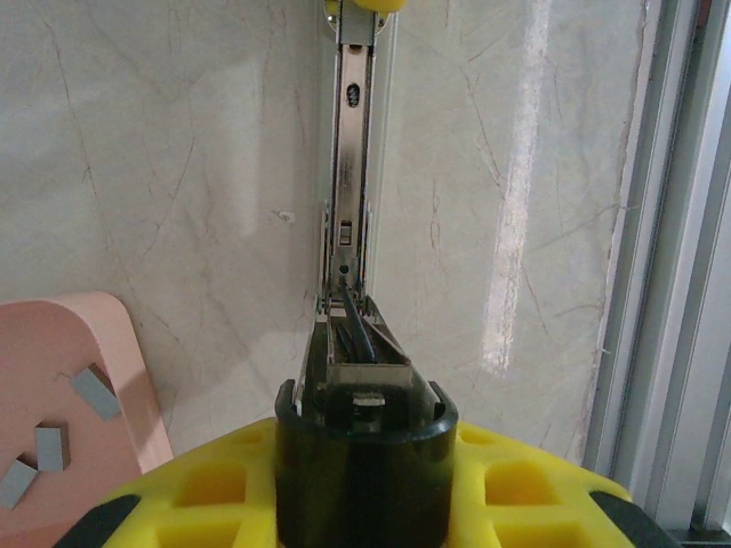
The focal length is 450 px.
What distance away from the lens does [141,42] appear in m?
0.194

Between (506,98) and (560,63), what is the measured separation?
3.0 cm

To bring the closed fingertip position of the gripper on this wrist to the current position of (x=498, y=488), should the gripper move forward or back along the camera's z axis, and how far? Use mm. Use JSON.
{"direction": "back", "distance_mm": 23}

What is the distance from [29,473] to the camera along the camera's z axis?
0.224 m

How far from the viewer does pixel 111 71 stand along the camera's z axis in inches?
7.71

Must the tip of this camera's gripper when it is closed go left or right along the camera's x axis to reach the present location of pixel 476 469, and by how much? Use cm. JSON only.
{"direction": "right", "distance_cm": 1.8}

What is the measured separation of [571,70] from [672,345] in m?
0.152

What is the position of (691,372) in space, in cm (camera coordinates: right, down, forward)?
(18.1, 5.3, 24.1)

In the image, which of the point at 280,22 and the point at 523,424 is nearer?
the point at 280,22

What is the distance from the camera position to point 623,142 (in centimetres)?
21.5

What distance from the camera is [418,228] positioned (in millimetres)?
217

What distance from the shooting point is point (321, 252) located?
0.198 meters

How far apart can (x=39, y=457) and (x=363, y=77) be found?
0.236 metres

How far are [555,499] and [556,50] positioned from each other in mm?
208

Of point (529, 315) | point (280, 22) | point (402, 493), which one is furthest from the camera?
point (529, 315)

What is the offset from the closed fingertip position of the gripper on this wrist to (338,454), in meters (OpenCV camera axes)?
(-0.004, -0.011, -0.032)

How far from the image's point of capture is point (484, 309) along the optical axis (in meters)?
0.227

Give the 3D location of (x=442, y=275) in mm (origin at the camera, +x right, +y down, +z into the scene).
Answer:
(41, 0, 222)

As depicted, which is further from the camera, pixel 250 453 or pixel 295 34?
pixel 295 34

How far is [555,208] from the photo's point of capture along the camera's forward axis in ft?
0.719

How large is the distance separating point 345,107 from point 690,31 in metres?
0.174

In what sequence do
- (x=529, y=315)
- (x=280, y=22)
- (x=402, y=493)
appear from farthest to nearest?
(x=529, y=315) > (x=280, y=22) > (x=402, y=493)

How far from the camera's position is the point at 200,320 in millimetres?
219

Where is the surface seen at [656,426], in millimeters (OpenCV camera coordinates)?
(164, 84, 245)

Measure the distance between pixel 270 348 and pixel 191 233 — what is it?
67mm

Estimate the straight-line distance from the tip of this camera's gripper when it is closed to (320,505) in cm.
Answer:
3.2
